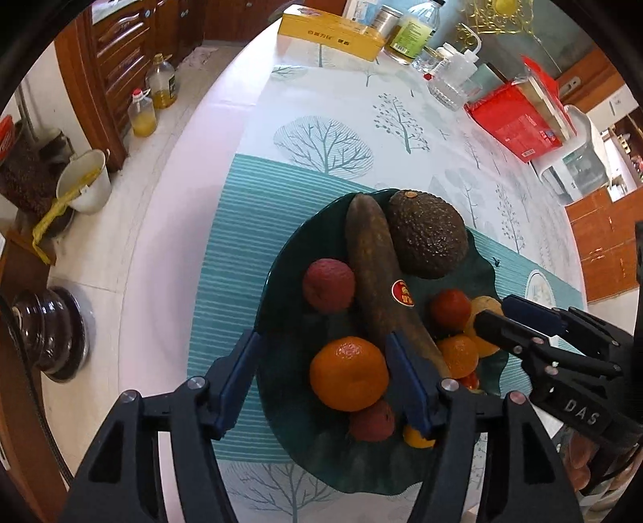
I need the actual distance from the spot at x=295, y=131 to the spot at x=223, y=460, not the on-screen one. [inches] 10.8
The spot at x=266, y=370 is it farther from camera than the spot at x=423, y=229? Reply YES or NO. NO
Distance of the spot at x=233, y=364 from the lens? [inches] 3.3
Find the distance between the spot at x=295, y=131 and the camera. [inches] 8.1
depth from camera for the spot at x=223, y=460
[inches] 4.7
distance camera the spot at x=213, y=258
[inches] 6.1
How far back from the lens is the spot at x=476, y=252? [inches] 8.3
